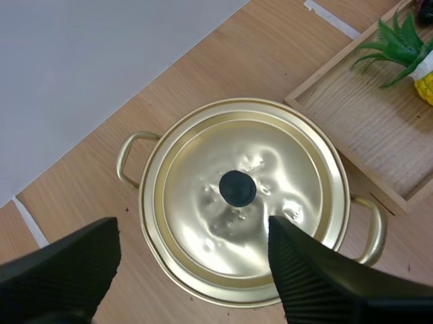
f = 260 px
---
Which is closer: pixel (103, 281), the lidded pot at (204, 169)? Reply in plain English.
Pixel (103, 281), by the look of it.

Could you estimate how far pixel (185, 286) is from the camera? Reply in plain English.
The camera is 20.0 cm from pixel (185, 286).

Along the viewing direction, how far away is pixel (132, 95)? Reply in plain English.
About 34.4 cm.

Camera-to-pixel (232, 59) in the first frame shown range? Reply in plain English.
That's 33.5 cm.

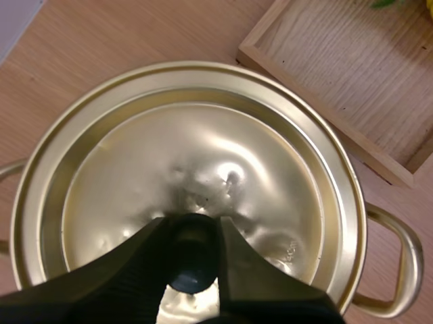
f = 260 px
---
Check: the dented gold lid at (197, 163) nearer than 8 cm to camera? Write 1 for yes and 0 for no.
0

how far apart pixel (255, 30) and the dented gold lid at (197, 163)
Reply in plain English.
Around 10.6 cm, point to point.

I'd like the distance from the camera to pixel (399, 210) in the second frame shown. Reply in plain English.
The camera is 21.1 cm from pixel (399, 210) in the second frame shown.

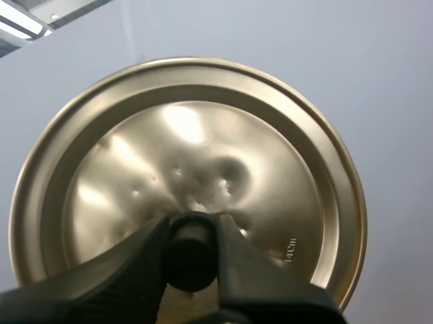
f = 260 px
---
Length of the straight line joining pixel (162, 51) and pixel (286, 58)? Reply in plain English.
Roughly 17.6 cm.

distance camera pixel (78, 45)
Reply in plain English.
Maybe 36.3 cm.

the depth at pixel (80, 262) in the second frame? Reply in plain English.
The depth is 14.2 cm.

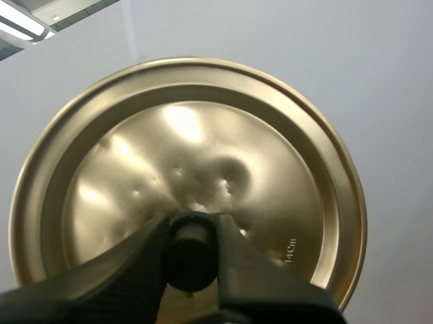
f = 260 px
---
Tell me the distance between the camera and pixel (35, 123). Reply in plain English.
I'd say 37.4 cm.

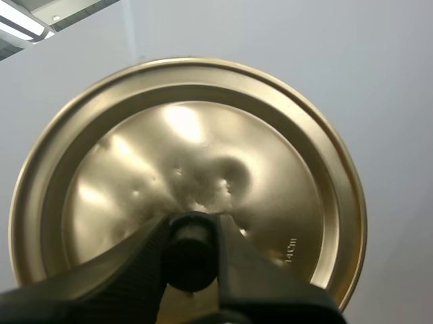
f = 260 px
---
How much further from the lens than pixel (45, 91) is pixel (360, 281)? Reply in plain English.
7.0 cm.

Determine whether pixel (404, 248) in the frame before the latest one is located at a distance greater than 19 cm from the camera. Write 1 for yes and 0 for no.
1

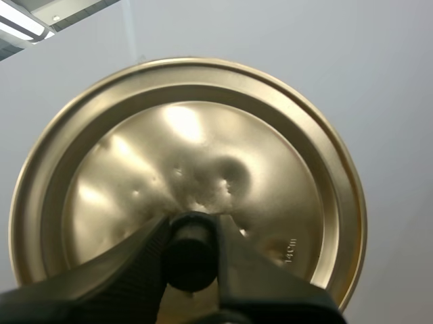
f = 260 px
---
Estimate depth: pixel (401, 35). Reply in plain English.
37.0 cm.

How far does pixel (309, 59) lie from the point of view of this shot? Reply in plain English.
Approximately 37.1 cm.

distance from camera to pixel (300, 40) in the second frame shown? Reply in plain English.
Looks like 19.6 cm.

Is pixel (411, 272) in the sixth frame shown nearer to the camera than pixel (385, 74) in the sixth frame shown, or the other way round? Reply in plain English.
That's pixel (385, 74) in the sixth frame shown.

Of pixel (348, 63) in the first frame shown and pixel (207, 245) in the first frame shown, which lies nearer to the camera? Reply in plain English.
That would be pixel (207, 245) in the first frame shown.

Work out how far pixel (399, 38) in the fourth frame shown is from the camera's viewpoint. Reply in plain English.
Approximately 37.0 cm.

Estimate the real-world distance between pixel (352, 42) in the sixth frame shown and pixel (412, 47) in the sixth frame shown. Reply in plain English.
Approximately 8.9 cm.

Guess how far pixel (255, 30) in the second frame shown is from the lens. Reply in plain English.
18.1 cm.

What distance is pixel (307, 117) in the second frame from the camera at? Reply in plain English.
13.3 cm, roughly.

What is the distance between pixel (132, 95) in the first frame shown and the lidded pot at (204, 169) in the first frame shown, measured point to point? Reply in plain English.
I get 18.3 cm.

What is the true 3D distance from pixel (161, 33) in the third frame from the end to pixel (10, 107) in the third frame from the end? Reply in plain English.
24.0 cm

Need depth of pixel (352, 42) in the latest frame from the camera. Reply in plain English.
I'd say 36.9 cm.

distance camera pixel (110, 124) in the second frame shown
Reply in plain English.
13.6 cm.

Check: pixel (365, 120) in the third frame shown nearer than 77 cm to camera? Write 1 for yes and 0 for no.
1

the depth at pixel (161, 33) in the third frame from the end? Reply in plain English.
Roughly 36.8 cm.

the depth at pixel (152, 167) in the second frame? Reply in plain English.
Roughly 14.1 cm.

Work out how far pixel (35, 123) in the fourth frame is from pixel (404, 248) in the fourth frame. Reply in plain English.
I'd say 61.4 cm.

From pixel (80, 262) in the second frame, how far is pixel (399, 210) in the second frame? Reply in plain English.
Somewhere around 23.2 cm.

